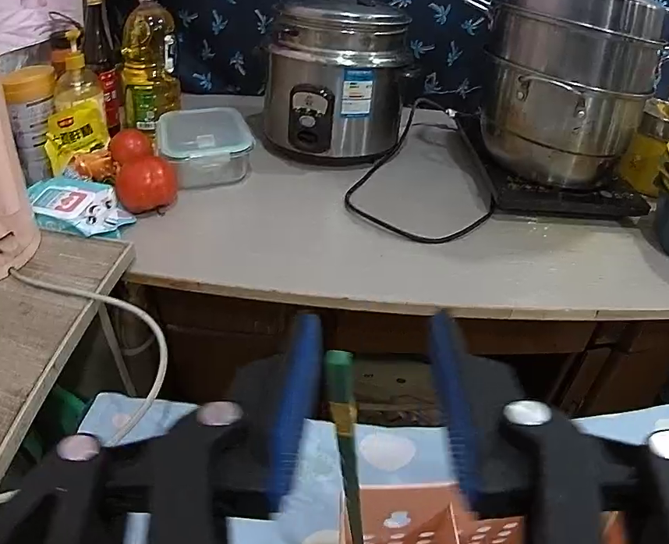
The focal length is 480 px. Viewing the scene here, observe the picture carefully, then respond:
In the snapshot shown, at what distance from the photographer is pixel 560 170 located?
65.1 centimetres

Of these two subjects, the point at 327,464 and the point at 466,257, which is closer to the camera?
the point at 327,464

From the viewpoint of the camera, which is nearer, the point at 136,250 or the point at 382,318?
the point at 136,250

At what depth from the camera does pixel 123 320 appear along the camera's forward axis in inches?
27.35

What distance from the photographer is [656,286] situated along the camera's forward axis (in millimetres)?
556

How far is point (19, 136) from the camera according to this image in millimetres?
611

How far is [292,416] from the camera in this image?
0.289ft

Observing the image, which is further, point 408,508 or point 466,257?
point 466,257

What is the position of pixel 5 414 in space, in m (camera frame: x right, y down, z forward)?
(-0.278, 0.132, 0.325)

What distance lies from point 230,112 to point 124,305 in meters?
0.451

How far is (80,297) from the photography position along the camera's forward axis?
449 millimetres

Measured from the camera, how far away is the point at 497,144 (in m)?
0.700

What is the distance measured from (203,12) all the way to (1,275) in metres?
0.736

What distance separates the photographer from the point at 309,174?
754mm

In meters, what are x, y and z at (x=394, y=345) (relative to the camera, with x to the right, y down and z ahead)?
(0.086, 0.109, 0.701)

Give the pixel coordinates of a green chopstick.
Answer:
[344,439]

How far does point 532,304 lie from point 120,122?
76.5cm

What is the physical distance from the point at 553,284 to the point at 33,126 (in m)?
0.779
